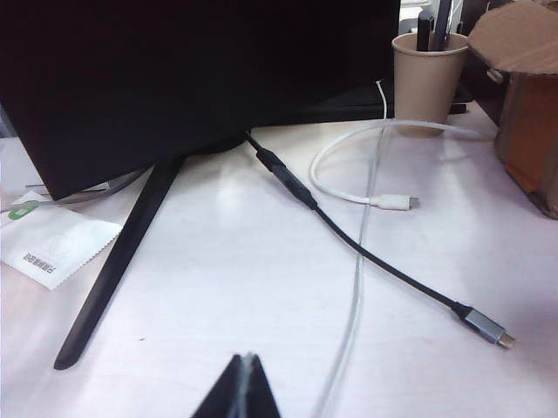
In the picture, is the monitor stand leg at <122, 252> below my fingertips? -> No.
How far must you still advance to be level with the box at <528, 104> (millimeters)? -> 246 mm forward.
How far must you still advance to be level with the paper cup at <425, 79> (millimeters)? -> 339 mm forward.
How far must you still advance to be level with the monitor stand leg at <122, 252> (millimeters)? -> 186 mm forward.
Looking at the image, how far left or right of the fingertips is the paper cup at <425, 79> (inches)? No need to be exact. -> For the paper cup at <425, 79>: 6 in to the right.
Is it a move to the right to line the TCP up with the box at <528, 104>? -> Yes
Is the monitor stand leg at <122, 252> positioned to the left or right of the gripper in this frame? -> Looks like left.
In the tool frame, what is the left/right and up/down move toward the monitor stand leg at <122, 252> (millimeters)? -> To center the monitor stand leg at <122, 252> on the tool axis, the gripper moves 119 mm to the left and 98 mm down.
